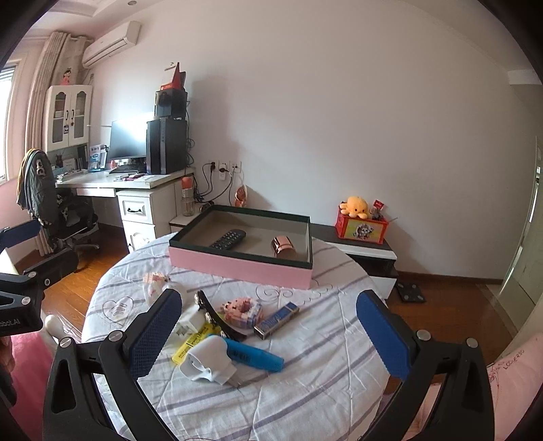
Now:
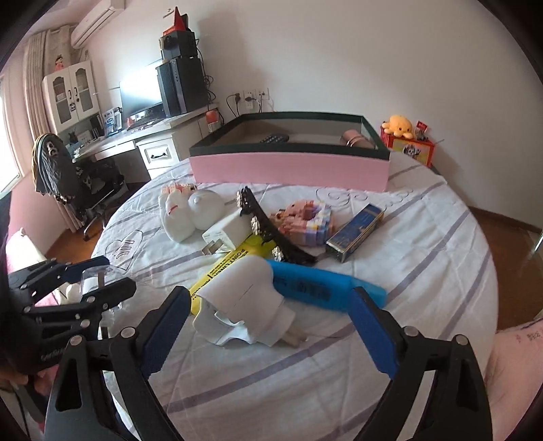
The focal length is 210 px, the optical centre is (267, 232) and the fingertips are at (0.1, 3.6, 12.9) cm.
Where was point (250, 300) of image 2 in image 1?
[215, 358]
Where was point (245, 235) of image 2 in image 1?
[202, 323]
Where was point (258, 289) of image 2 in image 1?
[219, 353]
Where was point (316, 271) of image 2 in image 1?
[242, 345]
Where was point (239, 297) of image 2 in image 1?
[210, 356]
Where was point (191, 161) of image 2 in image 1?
[169, 250]
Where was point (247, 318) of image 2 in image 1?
[212, 367]
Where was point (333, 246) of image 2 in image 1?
[258, 330]
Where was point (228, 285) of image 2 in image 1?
[205, 350]
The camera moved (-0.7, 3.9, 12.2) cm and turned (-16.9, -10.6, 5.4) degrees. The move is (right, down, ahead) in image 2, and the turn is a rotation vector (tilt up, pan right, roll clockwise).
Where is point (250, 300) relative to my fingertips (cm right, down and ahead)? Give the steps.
In image 1: (215, 358)
Lens distortion: too large to triangulate
Depth by eye ≈ 11.4 cm
Right of the camera = (x − centre x) × depth ÷ focal length = (250 − 267) × 11.4 ÷ 210 = -0.9 cm
Down from the camera = (y − centre y) × depth ÷ focal length = (300 − 232) × 11.4 ÷ 210 = 3.7 cm
From the fingertips = (right, down, depth) − fingertips = (-0.9, 3.7, 11.4) − (0.1, 3.6, 12.9) = (-1.0, 0.1, -1.5) cm
Between the fingers? yes
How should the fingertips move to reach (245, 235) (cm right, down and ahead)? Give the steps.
In image 1: (202, 323)
Lens distortion: too large to triangulate
Depth by eye ≈ 18.1 cm
Right of the camera = (x − centre x) × depth ÷ focal length = (245 − 267) × 18.1 ÷ 210 = -1.9 cm
Down from the camera = (y − centre y) × depth ÷ focal length = (235 − 232) × 18.1 ÷ 210 = 0.3 cm
From the fingertips = (right, down, depth) − fingertips = (-1.9, 0.3, 18.1) − (0.1, 3.6, 12.9) = (-2.0, -3.3, 5.2) cm
Between the fingers? no
